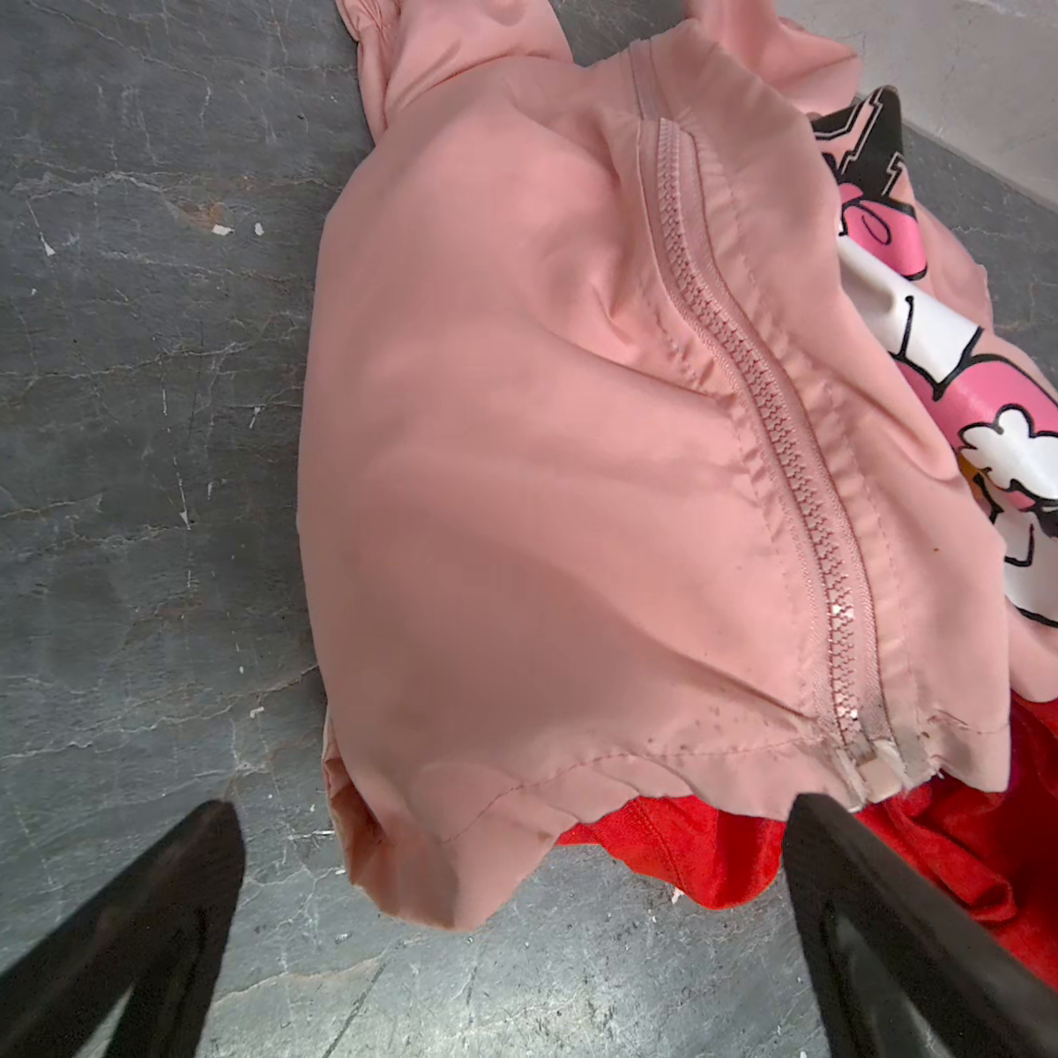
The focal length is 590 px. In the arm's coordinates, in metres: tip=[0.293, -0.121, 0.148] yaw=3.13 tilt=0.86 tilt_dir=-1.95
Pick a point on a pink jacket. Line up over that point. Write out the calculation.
Pink jacket: at (674, 420)
Where the gripper would land: (362, 772)
Error right in the picture ≈ 0.050 m
Error up in the picture ≈ 0.084 m
Picture right, in the arm's axes = (cos(yaw), sin(yaw)) = (cos(3.13), sin(3.13)) = (-1.000, 0.012)
Picture up, in the arm's axes = (-sin(yaw), cos(yaw)) = (-0.012, -1.000)
Move = error right × picture right + error up × picture up = 0.050 × (-1.000, 0.012) + 0.084 × (-0.012, -1.000) = (-0.051, -0.083) m
Goal = tip + move = (0.293, -0.121) + (-0.051, -0.083) = (0.242, -0.204) m
Distance to move = √((-0.051)² + (-0.083)²) = 0.097 m
Lined up to begin with (within 0.02 m)? 0.097 ≥ 0.02, so no
